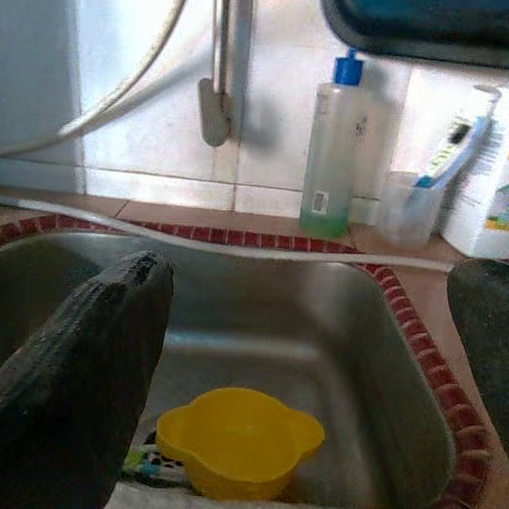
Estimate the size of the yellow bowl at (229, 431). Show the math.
Actual span ~ 10.8 cm
Endpoints: (193, 401), (288, 481)
Span in the image = sqrt((288 - 193)**2 + (481 - 401)**2) = 124 px
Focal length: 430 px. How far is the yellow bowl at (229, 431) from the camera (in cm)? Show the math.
Depth = focal length * actual span / span in the image = 430 * 10.8 / 124 = 37.5 cm
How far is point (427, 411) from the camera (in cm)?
32.1
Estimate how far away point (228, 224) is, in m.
0.541
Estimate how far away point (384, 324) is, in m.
0.424
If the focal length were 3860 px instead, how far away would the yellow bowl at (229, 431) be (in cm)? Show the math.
Depth = focal length * actual span / span in the image = 3860 * 10.8 / 124 = 336.2 cm
